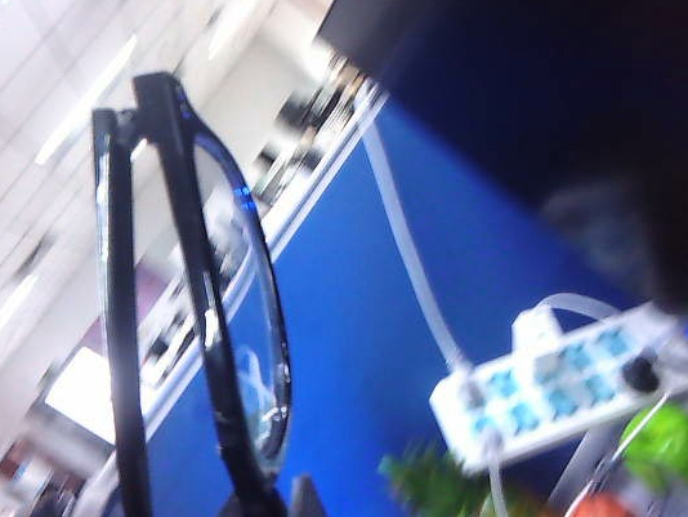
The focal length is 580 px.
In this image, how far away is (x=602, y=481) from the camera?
581 mm

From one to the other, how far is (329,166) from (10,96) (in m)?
3.313

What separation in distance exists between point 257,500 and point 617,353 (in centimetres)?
64.3

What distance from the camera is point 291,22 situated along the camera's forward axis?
19.841ft

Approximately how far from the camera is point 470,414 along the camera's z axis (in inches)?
25.27

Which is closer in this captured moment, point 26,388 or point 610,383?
point 610,383

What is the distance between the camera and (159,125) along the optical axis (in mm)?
87

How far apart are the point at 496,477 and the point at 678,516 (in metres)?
0.155

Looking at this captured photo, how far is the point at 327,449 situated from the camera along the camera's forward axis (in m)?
0.654

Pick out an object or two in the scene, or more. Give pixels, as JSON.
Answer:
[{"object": "glasses", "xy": [201, 330]}]

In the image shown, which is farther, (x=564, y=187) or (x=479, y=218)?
(x=479, y=218)

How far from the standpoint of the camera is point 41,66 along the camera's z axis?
3.333 metres

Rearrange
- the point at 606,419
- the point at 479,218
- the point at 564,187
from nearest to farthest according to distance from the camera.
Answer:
the point at 564,187 < the point at 606,419 < the point at 479,218

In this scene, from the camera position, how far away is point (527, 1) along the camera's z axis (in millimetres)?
257

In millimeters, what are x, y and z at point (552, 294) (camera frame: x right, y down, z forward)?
(253, 44, 722)

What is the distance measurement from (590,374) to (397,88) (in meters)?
0.415

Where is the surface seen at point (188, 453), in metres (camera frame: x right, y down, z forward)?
(-0.162, 0.203, 0.611)

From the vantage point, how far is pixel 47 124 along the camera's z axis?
3833mm
